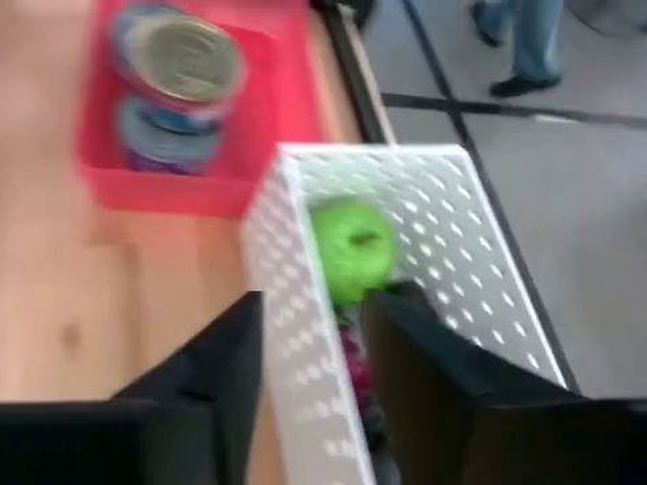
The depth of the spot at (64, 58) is 36.9 centimetres.
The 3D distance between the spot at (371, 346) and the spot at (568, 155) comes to 235.2 centimetres.
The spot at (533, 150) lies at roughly 205.2 centimetres from the camera.
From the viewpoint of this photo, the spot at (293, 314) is 26.4 centimetres away.
